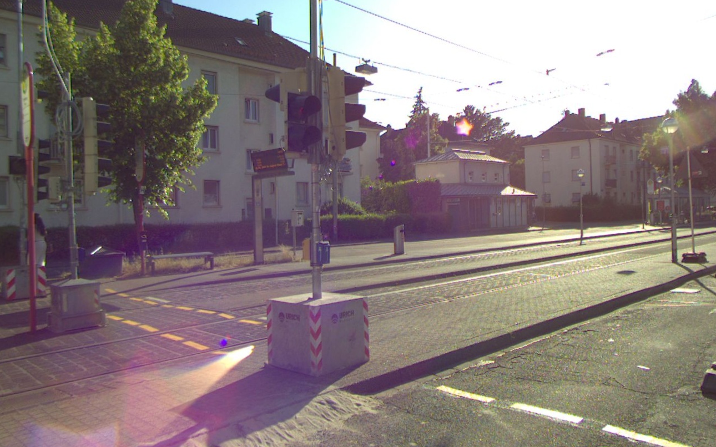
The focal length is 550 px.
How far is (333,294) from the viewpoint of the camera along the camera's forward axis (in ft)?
34.8

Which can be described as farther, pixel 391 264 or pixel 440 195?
pixel 440 195

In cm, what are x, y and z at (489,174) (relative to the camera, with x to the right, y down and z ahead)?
(1084, -389, 4585)

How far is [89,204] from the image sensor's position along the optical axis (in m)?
25.0

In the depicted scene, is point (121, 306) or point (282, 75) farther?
point (121, 306)

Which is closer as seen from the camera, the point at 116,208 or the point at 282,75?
the point at 282,75

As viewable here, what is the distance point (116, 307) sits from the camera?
9.97 m

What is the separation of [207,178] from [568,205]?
148ft

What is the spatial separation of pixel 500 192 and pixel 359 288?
33805 mm

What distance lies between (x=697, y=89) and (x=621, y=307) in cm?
6278

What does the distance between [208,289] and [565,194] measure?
2683 inches

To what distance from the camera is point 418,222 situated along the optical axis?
1459 inches

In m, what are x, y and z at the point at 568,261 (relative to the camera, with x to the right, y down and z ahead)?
(6.08, 1.06, 16.14)

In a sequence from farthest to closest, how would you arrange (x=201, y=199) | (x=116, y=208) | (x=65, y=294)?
(x=201, y=199) → (x=116, y=208) → (x=65, y=294)

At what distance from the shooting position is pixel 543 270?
13.9 meters

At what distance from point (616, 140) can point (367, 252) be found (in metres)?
63.4

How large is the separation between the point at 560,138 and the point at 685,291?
220 feet

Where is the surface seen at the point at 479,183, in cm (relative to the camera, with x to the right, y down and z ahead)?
(948, -302, 4348)

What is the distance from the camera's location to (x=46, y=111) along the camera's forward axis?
47.4 feet

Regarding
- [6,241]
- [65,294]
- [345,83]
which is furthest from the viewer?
[6,241]

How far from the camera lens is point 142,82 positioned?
1449cm

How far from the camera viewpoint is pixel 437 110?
233 feet

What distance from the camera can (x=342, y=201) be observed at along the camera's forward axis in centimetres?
3307
